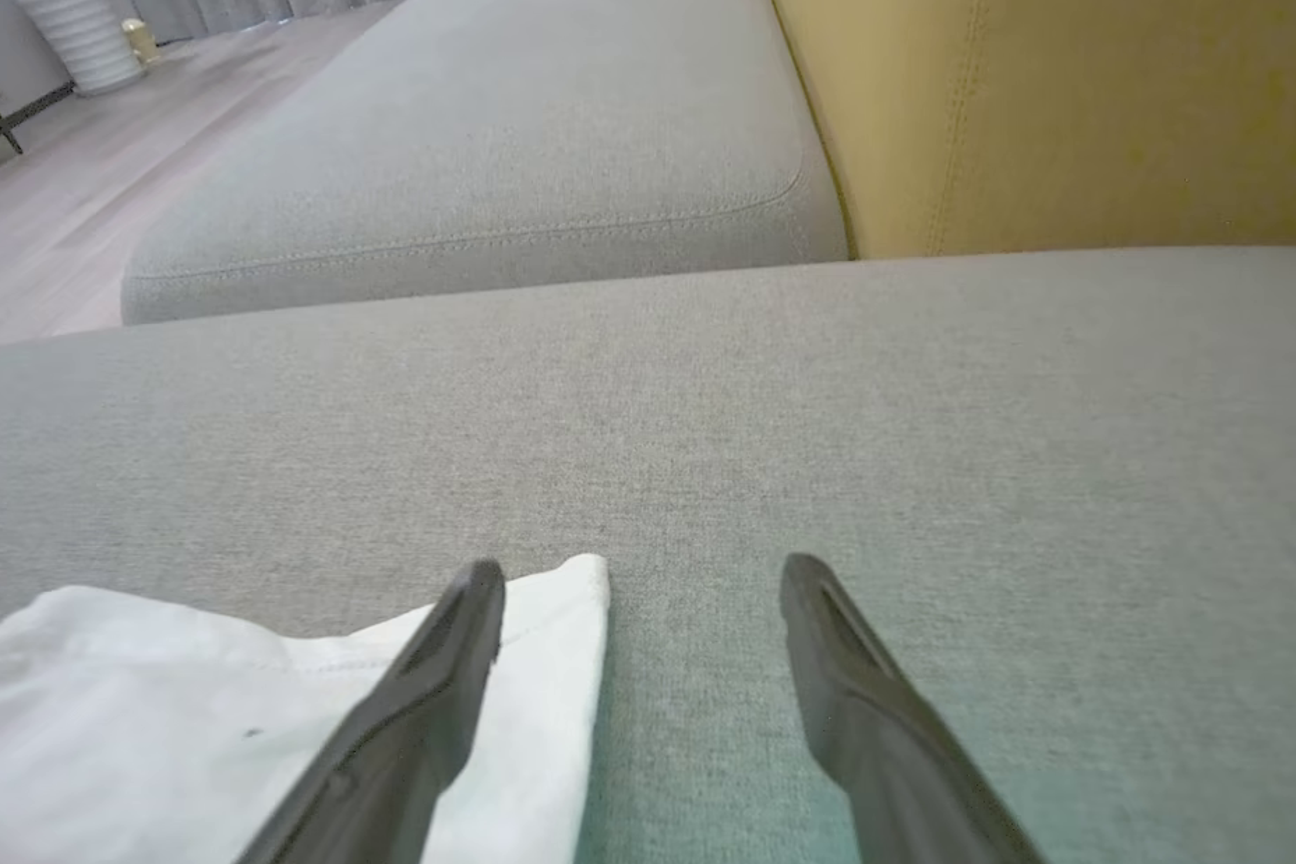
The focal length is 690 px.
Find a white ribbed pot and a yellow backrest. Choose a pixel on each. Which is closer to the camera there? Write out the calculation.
White ribbed pot: pixel (70, 6), depth ≈ 243.9 cm
Yellow backrest: pixel (1062, 108), depth ≈ 33.3 cm
Depths: 33.3 < 243.9
Answer: yellow backrest
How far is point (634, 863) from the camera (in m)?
0.137
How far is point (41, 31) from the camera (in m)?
2.554
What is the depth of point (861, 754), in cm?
7.8
